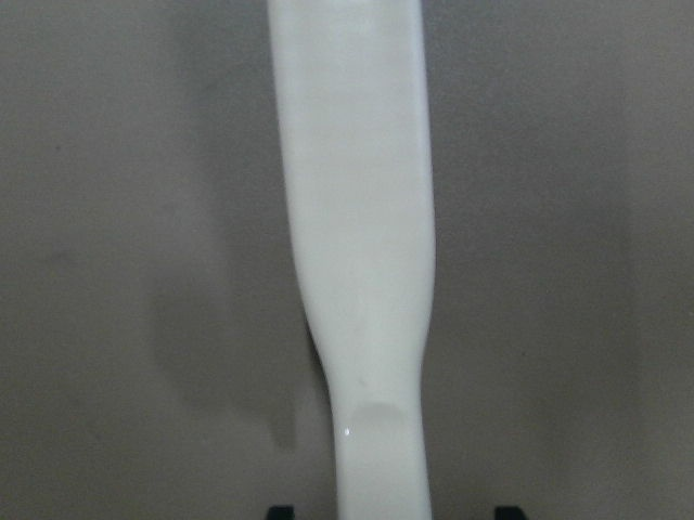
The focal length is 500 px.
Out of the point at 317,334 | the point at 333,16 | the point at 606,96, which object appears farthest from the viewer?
the point at 606,96

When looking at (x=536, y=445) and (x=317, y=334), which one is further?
(x=536, y=445)

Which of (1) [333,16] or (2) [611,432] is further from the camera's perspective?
(2) [611,432]

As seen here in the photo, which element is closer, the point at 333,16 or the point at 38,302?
the point at 333,16

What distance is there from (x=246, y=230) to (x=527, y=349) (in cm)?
11.6

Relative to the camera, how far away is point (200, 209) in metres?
0.192

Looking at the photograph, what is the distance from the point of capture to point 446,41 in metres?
0.184

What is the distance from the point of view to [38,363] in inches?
7.85

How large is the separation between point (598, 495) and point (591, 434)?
24 mm

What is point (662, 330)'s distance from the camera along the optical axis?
187 millimetres

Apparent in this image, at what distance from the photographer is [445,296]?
0.623 feet

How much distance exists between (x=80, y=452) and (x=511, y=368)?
174 mm

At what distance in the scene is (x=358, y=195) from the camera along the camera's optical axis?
143 millimetres

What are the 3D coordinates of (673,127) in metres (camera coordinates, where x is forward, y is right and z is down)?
(0.182, 0.119, -0.048)

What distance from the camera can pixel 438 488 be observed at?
0.640 ft

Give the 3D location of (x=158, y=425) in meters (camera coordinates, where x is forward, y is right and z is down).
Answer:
(0.199, -0.075, 0.066)

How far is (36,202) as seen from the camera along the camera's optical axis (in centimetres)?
19.5

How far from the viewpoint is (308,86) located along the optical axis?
0.141m

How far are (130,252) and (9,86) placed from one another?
3.12 inches

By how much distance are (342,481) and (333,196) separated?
0.094m

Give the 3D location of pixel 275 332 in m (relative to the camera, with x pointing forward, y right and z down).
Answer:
(0.194, -0.028, 0.029)

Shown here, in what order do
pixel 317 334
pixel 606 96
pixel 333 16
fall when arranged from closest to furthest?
pixel 333 16
pixel 317 334
pixel 606 96

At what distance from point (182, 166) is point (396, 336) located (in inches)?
4.14
